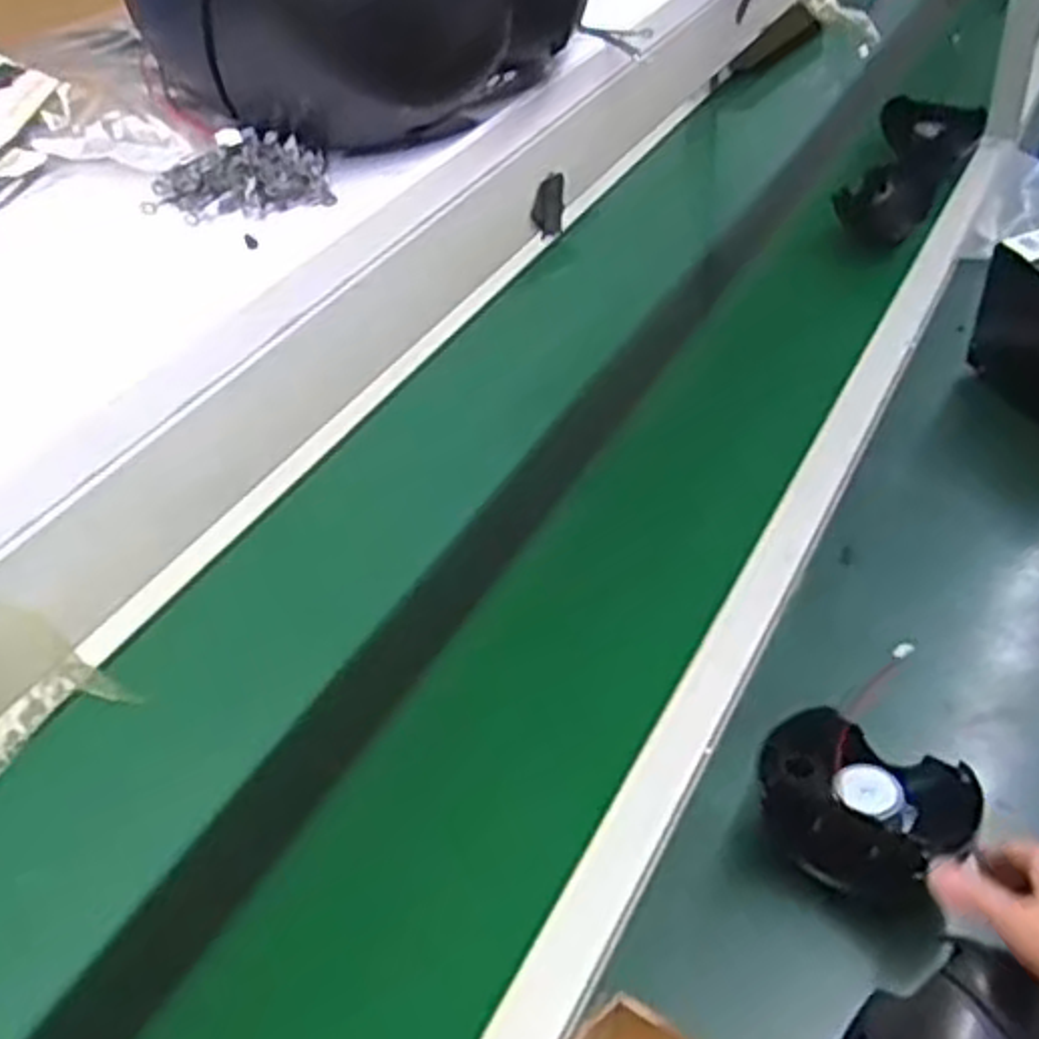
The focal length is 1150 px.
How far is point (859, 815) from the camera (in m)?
0.68
